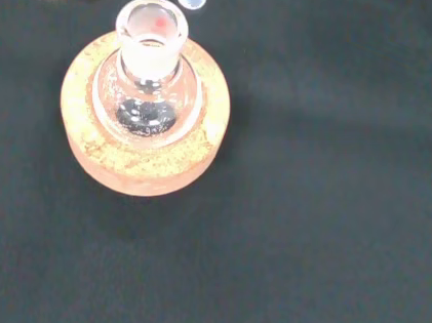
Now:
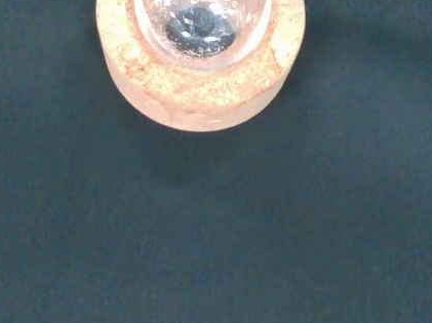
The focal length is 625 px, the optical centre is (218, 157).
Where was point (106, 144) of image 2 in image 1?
[69, 209]
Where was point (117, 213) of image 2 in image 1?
[79, 267]
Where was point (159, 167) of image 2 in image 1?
[114, 227]
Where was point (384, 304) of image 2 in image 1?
out of view
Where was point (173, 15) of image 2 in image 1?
[123, 107]
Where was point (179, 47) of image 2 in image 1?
[129, 129]
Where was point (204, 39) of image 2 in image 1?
[150, 122]
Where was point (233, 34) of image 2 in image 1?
[174, 118]
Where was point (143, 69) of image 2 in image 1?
[99, 148]
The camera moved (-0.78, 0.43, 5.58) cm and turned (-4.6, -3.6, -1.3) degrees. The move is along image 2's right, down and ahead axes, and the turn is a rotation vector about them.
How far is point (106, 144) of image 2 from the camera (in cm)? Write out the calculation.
Match in image 1: (69, 209)
Lens distortion: small
Without the rotation = (69, 209) rotated by (4.6, 3.6, 1.3) degrees = (110, 155)
Disparity in y = 155 − 144 = 11 px
Pixels from centre = 155 − 157 = -2 px
Depth = (focal length × move down − pixels from centre × move ahead) ÷ disparity = (625 × 0.43 − (-2) × 5.58) ÷ 11 = (268.75 − (-11.16)) ÷ 11 = 279.91 ÷ 11 = 25.4 cm
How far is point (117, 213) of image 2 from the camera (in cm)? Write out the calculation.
Match in image 1: (79, 267)
Lens distortion: small
Without the rotation = (79, 267) rotated by (4.6, 3.6, 1.3) degrees = (119, 212)
Disparity in x = 119 − 117 = 2 px, too small to triangulate
Depth by eye ≈ 24.0 cm
